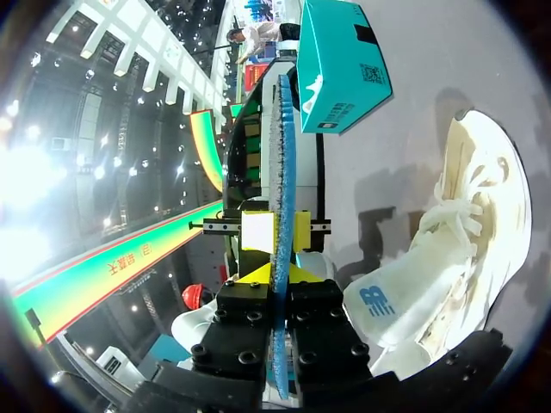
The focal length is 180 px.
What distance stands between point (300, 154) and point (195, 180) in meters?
5.458

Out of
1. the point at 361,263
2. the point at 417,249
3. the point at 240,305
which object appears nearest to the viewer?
the point at 240,305

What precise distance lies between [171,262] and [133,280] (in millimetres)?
1751

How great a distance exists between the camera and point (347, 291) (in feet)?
0.351

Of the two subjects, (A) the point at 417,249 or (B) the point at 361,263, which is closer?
(A) the point at 417,249

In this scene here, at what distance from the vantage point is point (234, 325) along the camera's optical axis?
0.062m

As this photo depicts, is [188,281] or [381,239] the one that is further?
[188,281]

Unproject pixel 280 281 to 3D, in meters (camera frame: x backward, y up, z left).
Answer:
(-0.083, -0.041, 0.000)

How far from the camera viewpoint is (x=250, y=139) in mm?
2662

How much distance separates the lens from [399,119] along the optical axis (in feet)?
0.816

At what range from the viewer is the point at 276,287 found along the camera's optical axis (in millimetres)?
83

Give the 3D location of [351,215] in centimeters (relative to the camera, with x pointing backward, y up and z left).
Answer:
(-54.0, -5.5, -22.7)

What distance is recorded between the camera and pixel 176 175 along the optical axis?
581.0 cm

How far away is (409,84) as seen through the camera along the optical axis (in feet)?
0.639

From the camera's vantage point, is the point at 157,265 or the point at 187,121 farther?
the point at 187,121

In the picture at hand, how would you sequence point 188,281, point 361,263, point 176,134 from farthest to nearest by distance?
1. point 188,281
2. point 176,134
3. point 361,263

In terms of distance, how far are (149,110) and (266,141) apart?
4.755 m

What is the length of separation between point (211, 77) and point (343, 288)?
8.550 meters

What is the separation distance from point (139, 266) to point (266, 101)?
5.466 meters

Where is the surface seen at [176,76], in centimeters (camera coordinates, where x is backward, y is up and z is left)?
(-477.8, 444.3, 373.0)

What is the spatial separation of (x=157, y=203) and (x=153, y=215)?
1.415ft

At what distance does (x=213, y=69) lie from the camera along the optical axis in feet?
20.301

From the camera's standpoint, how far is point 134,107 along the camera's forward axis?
11.968ft
